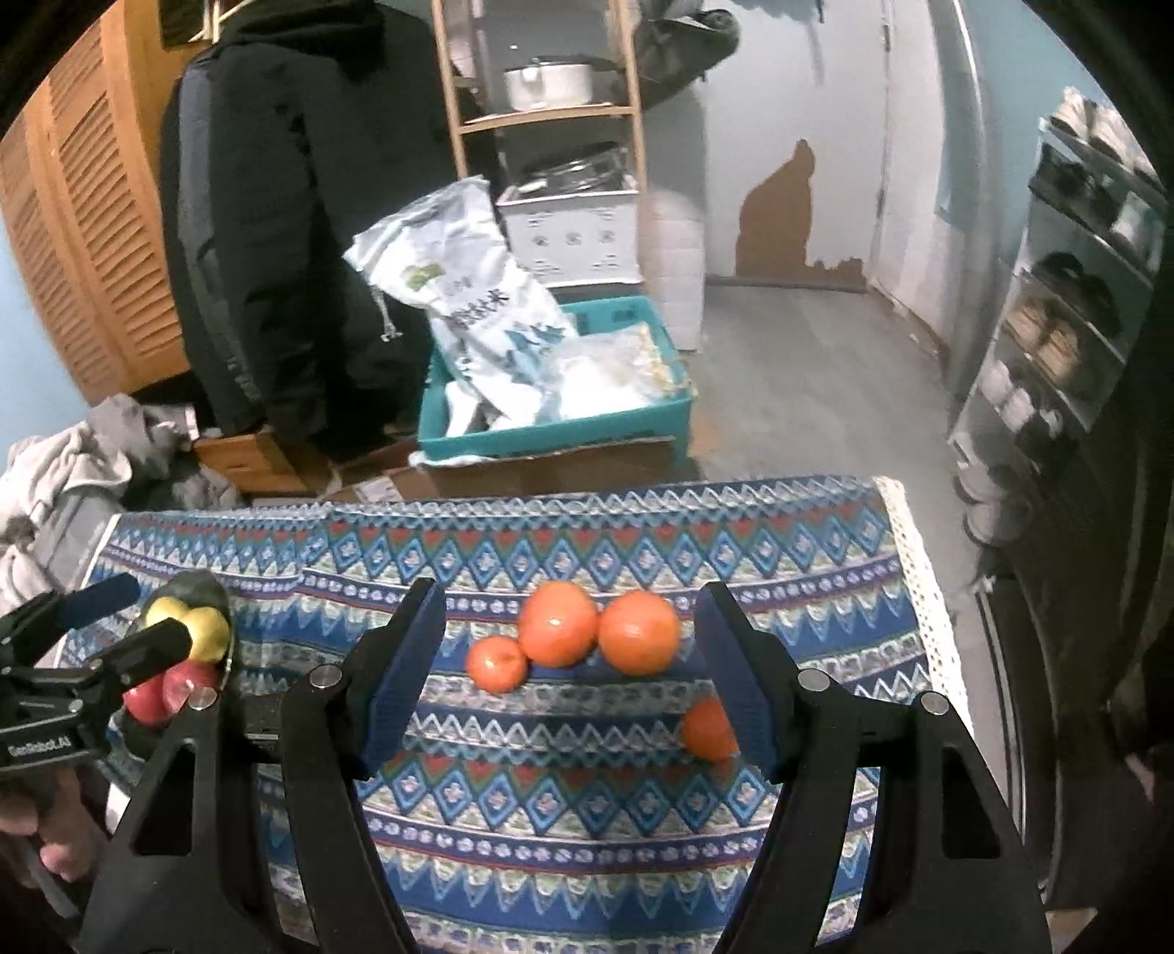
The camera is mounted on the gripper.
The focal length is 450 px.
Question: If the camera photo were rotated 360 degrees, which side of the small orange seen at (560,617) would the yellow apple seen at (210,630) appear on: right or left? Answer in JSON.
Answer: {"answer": "left"}

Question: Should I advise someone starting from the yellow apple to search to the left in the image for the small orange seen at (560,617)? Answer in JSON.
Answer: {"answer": "no"}

